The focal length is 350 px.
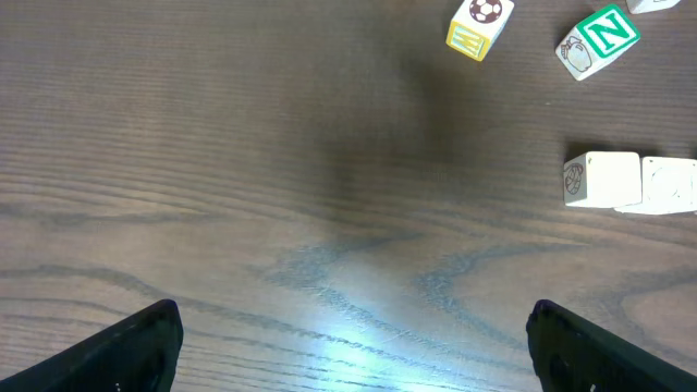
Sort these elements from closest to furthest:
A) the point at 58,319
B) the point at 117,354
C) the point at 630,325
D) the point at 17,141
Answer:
the point at 117,354 → the point at 630,325 → the point at 58,319 → the point at 17,141

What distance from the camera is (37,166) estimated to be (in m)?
0.29

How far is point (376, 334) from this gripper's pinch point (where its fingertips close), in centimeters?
15.7

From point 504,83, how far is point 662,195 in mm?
118

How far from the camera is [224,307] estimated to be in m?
0.25

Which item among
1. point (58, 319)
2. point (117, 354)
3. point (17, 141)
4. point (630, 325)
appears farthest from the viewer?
point (17, 141)

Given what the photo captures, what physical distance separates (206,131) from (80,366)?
9.20 inches

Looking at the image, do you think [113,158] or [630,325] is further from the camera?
[113,158]

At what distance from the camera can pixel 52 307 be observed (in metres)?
0.27

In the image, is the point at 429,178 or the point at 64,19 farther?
the point at 64,19

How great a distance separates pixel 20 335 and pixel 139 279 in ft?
0.34

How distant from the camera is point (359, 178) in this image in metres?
0.26

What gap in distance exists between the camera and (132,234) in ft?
0.89

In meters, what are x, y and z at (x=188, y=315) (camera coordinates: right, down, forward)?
(-0.118, 0.086, 0.256)

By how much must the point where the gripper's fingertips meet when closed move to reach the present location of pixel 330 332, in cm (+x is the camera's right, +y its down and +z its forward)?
(-1.3, 6.0, 14.8)

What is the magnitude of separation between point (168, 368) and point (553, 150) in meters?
0.25

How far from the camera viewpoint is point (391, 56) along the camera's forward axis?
26.6 centimetres

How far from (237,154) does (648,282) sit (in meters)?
0.29

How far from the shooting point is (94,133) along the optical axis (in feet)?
0.94

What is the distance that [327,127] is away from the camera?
26.4cm

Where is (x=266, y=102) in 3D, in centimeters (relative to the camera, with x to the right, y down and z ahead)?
(-6.5, -7.2, 27.3)

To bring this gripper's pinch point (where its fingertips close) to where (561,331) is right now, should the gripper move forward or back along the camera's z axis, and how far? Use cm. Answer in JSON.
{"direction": "back", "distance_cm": 1.7}

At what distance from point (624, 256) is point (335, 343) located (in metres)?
0.20

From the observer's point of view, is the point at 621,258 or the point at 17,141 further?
the point at 17,141

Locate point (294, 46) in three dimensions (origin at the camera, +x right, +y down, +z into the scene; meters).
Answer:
(-0.044, -0.118, 0.277)

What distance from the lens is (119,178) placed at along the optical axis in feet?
0.91

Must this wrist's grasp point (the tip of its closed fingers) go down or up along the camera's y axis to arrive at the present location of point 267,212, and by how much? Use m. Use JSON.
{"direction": "up", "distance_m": 0.022}
